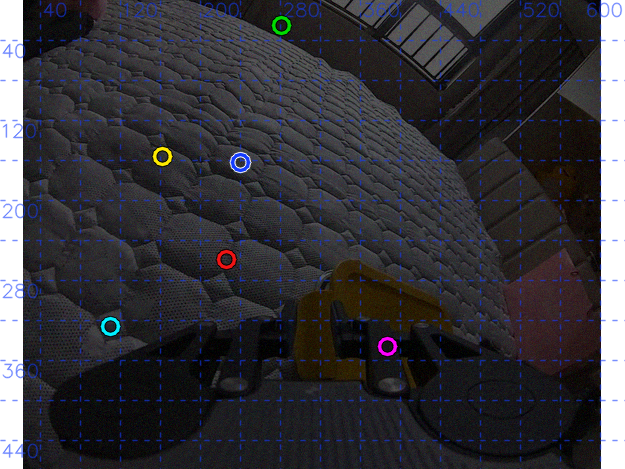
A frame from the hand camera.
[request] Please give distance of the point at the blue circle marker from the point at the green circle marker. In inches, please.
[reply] From the point at the blue circle marker to the point at the green circle marker it is 74.0 inches.
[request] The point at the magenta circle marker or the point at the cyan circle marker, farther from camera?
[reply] As for the point at the magenta circle marker and the point at the cyan circle marker, the farther away is the point at the cyan circle marker.
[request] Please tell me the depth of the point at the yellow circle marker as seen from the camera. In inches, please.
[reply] The point at the yellow circle marker sits 10.4 inches from the camera.
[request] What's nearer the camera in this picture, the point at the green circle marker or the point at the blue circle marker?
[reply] Comparing the point at the green circle marker with the point at the blue circle marker, the nearer to the camera is the point at the blue circle marker.
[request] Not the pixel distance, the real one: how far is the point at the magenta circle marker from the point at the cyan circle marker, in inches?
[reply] Measured point to point, the point at the magenta circle marker and the point at the cyan circle marker are 7.5 inches apart.
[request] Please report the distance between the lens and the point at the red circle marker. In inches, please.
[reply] Looking through the camera, the point at the red circle marker is about 9.8 inches away.
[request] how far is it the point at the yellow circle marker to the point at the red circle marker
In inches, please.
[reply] The actual distance between the point at the yellow circle marker and the point at the red circle marker is close to 5.8 inches.
